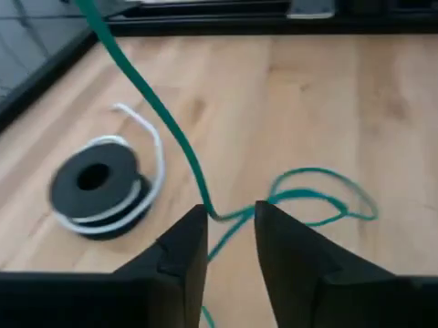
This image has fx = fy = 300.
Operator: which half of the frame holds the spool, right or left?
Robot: Left
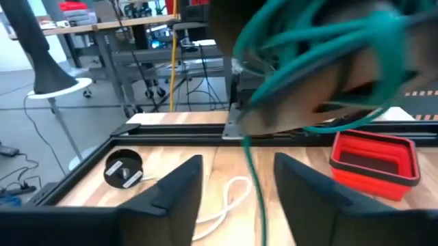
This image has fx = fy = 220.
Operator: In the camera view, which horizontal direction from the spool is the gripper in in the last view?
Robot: Right
